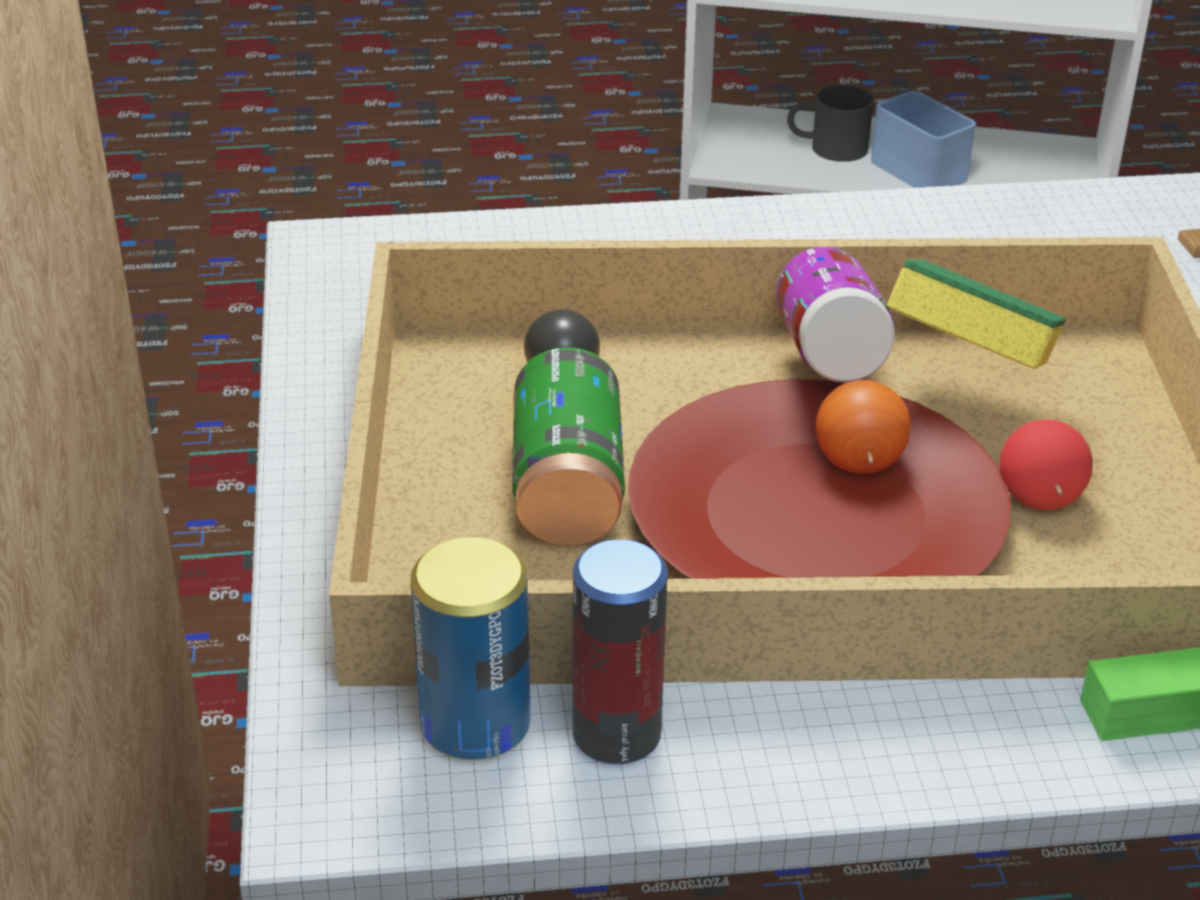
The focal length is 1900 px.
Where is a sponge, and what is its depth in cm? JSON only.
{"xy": [976, 313], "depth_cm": 130.8}
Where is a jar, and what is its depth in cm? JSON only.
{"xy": [835, 314], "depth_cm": 129.8}
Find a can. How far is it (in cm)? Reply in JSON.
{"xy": [618, 651], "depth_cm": 105.5}
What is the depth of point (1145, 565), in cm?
125.7
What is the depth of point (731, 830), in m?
1.076
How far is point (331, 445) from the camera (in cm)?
135.8
